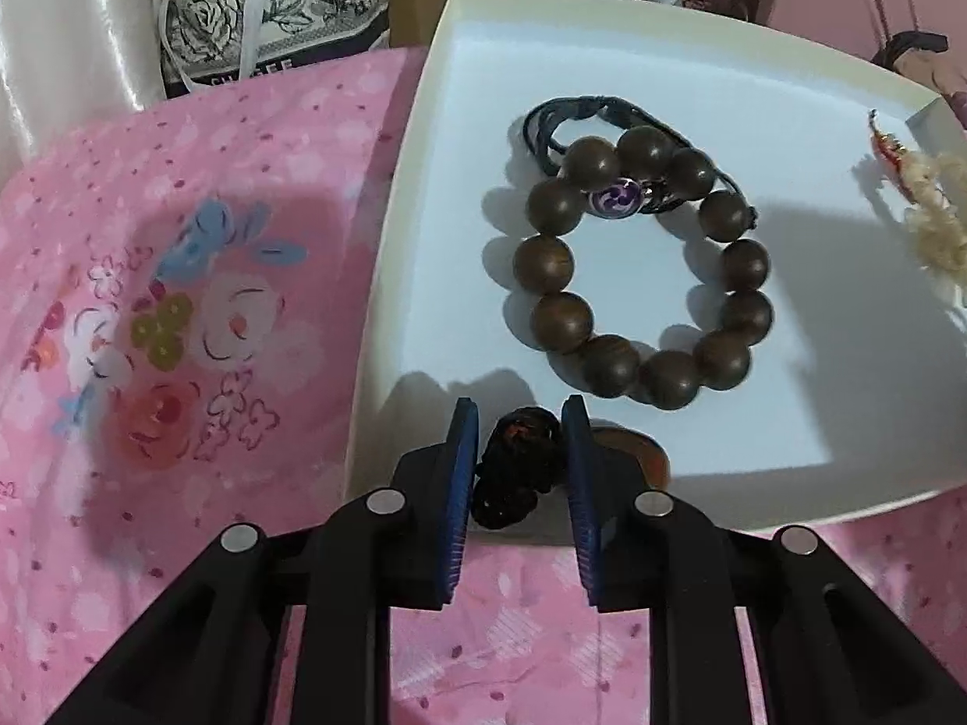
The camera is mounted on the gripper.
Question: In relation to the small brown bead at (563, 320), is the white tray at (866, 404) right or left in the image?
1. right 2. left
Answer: 1. right

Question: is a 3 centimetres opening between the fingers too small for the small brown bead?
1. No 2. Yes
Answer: 1. No

